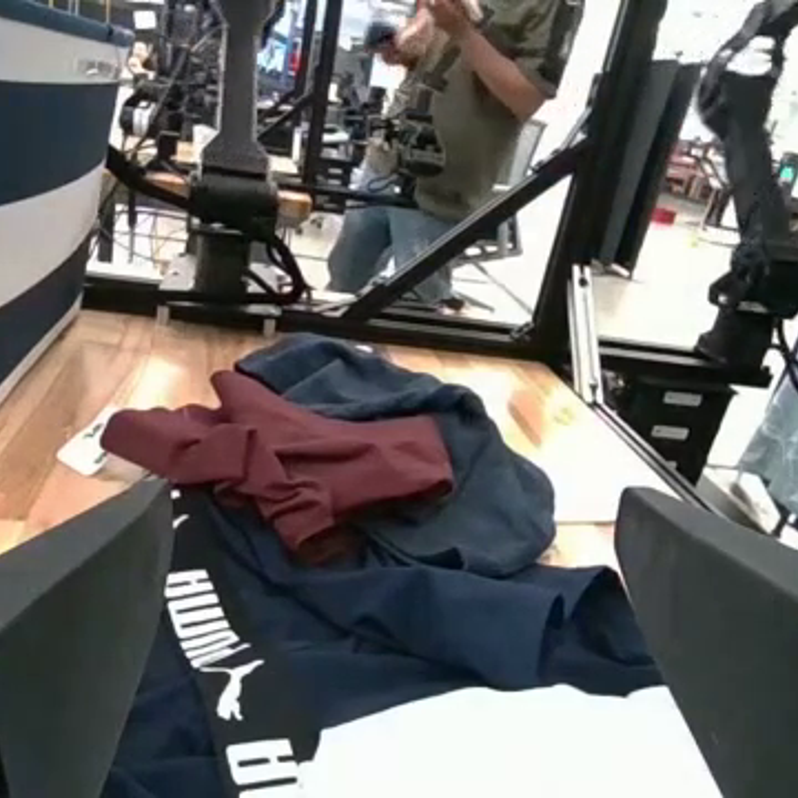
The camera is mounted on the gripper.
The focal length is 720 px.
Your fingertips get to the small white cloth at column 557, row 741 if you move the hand 7.7 centimetres to the right, 16.3 centimetres down and 12.1 centimetres forward.
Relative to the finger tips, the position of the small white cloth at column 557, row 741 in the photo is lower.
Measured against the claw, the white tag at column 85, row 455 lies left.
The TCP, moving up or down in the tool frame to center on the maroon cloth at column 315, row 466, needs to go 13.1 centimetres down.
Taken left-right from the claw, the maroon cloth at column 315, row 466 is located 2.2 centimetres to the left.
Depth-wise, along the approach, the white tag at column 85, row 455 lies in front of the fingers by 36.1 centimetres.
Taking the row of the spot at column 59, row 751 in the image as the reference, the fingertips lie above it.
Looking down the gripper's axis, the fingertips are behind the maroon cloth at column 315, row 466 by 30.6 centimetres.
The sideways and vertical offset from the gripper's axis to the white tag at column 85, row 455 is 18.5 centimetres to the left and 14.8 centimetres down.
